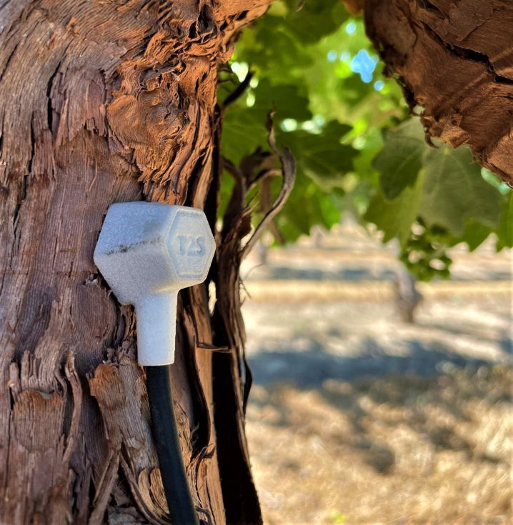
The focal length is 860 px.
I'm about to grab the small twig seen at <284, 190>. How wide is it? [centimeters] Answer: 0.4 centimeters
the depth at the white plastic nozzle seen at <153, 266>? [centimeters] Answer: 28.0 centimeters
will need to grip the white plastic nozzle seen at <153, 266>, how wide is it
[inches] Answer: 1.5 inches
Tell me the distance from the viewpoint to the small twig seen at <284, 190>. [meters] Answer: 0.347 meters
